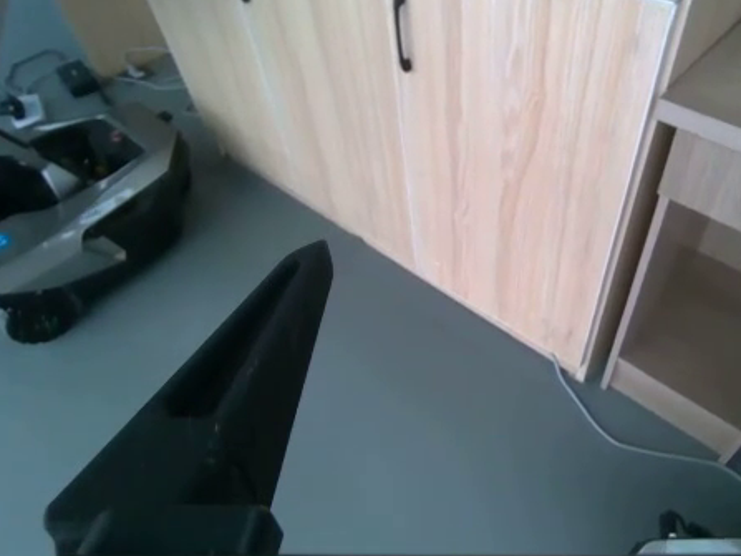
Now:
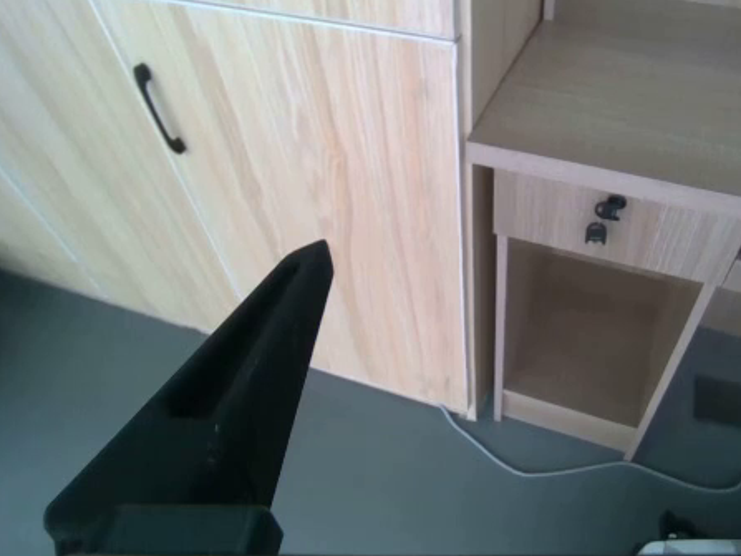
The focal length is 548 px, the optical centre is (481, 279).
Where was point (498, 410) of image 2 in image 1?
[606, 378]
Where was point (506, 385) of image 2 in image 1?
[622, 355]
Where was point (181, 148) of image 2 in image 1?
[408, 68]
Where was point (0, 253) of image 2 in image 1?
[234, 139]
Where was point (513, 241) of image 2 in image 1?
[673, 204]
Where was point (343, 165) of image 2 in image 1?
[541, 103]
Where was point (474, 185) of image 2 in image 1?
[654, 141]
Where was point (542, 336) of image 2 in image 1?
[668, 321]
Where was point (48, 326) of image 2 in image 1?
[251, 207]
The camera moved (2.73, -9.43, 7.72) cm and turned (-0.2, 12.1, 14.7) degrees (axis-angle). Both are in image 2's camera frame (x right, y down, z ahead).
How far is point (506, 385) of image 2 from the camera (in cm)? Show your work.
In image 1: (622, 355)
Lens distortion: small
Without the rotation = (622, 355) rotated by (0.2, -12.1, -14.7) degrees = (518, 328)
Disparity in y = 328 - 385 = -57 px
Pixels from centre = 328 - 279 = 49 px
Depth = (focal length × move down - pixels from centre × move ahead) / disparity = (548 × (-9.43) - 49 × 7.72) / (-57) = (-5167.64 - 378.28) / (-57) = -5545.92 / (-57) = 97.3 cm
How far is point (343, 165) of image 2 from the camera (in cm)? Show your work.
In image 1: (541, 103)
Lens distortion: small
Without the rotation = (541, 103) rotated by (0.2, -12.1, -14.7) degrees = (379, 105)
Disparity in y = 105 - 165 = -60 px
Pixels from centre = 105 - 279 = -174 px
Depth = (focal length × move down - pixels from centre × move ahead) / disparity = (548 × (-9.43) - (-174) × 7.72) / (-60) = (-5167.64 - (-1343.28)) / (-60) = -3824.36 / (-60) = 63.7 cm
